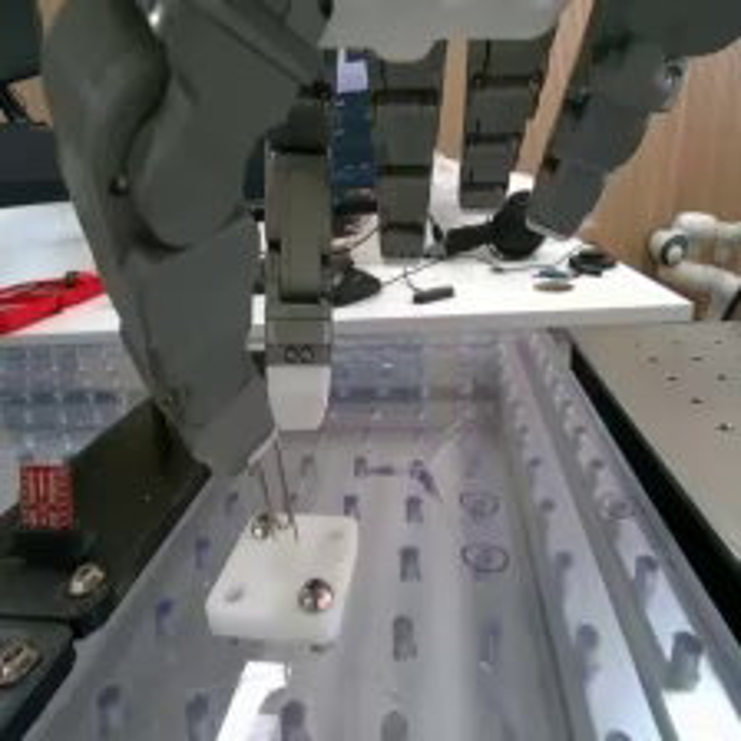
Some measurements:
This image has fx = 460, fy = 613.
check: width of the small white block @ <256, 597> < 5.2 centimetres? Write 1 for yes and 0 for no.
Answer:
1
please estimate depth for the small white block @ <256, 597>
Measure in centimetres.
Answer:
From where the picture was taken, the small white block @ <256, 597> is about 13.2 centimetres away.
